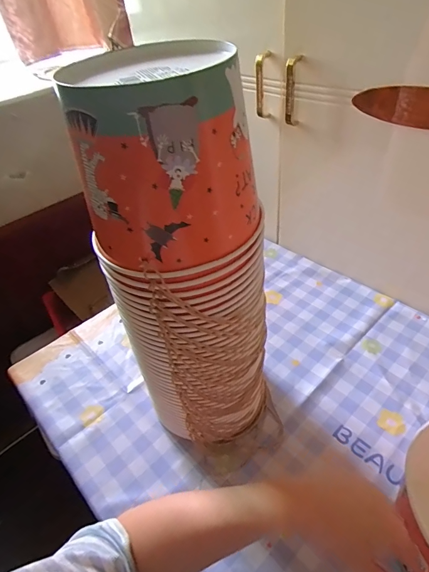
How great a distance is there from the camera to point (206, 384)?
0.40 metres

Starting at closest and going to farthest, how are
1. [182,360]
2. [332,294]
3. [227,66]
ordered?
[227,66], [182,360], [332,294]

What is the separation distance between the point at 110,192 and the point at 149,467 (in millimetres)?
372

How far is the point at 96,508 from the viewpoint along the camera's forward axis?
17.22 inches

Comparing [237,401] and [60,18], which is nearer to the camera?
[237,401]

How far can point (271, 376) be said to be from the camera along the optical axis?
0.56 m

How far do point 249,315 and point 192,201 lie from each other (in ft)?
0.49

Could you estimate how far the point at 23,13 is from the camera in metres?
1.31

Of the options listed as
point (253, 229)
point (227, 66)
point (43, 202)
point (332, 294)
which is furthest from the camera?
point (43, 202)

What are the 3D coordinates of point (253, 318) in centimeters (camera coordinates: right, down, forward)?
(4.1, 3.5, 37.4)

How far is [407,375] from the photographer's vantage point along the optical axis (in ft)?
1.77

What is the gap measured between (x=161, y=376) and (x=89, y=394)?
8.85 inches

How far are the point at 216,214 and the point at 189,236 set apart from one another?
0.03 m

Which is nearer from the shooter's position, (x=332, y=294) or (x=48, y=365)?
(x=48, y=365)

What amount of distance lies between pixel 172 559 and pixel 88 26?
64.49 inches

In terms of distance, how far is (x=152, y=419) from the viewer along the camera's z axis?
0.52m

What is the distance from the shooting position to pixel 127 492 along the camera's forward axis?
0.45 meters

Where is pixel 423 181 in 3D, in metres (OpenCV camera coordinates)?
(0.488, -0.244, 0.831)

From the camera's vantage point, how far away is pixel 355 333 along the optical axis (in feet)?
1.99

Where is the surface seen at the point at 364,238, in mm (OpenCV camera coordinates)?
(361, -114, 854)

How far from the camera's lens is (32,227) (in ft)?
2.86

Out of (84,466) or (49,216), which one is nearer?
(84,466)

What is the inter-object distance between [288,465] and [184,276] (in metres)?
0.32
